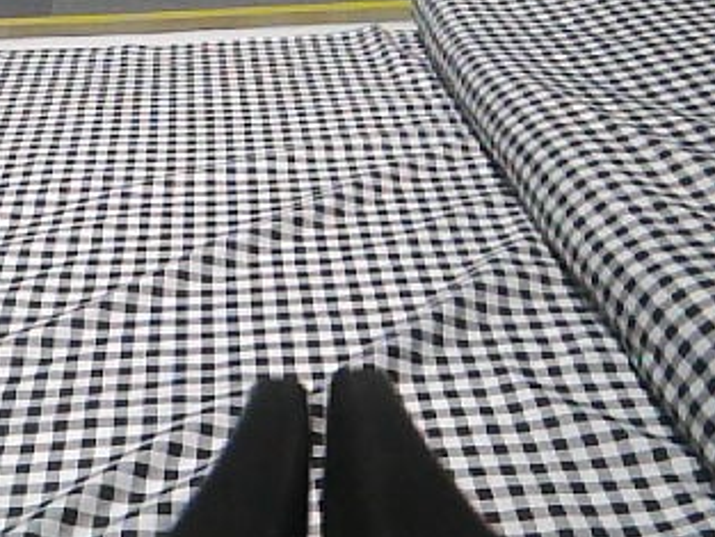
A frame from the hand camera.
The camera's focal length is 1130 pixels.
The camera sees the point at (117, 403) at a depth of 83.5 cm.
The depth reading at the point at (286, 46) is 144.7 cm.
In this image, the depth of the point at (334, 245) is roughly 101.7 cm.
